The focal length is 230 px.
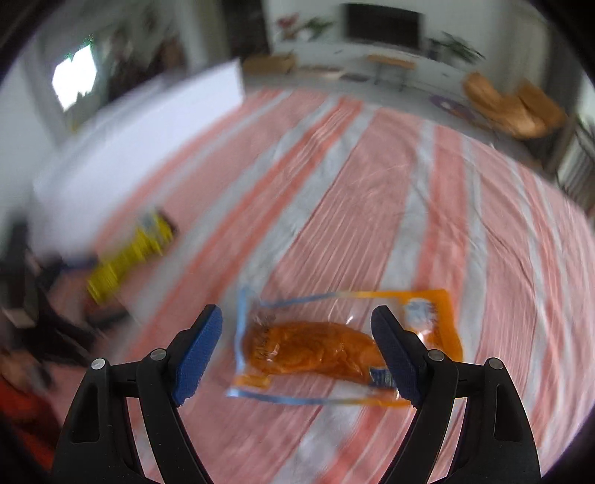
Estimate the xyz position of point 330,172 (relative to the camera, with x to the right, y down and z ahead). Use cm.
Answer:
(4.4, -9.0, 26.3)

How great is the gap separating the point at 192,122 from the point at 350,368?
1.439 ft

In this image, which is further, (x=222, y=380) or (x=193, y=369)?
(x=222, y=380)

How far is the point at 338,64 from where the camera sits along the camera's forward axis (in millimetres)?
2003

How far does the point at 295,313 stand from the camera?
0.175 metres

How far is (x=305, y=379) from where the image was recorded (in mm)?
146

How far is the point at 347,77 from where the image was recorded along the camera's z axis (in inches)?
78.74

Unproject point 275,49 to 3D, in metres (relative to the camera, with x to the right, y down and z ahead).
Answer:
(-0.242, -2.557, 2.147)

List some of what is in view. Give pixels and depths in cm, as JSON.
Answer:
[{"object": "yellow pouch", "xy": [130, 257], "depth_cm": 20.6}]

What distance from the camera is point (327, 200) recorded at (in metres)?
0.238

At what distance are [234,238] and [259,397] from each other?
0.481ft

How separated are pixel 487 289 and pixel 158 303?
32.0cm

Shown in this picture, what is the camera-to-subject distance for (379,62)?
1.746 m

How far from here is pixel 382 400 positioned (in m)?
0.131

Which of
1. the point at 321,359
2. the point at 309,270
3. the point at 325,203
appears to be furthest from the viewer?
the point at 325,203

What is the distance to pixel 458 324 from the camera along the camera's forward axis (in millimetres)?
152

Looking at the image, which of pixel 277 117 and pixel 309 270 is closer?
pixel 309 270

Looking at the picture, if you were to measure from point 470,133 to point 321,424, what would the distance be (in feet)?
7.214
